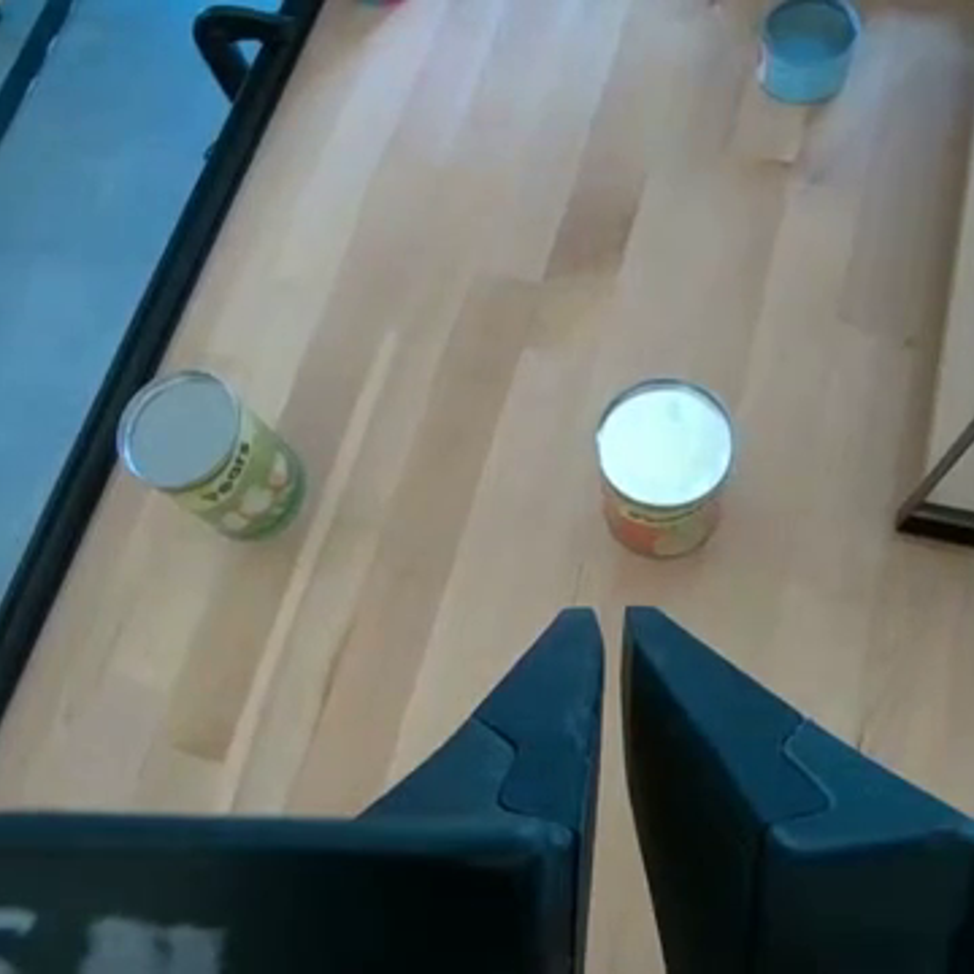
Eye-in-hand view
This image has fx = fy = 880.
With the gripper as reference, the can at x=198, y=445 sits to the left.
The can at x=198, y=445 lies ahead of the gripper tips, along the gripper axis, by 34.3 cm.
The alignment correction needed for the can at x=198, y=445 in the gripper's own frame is 18.1 cm left and 7.6 cm down.
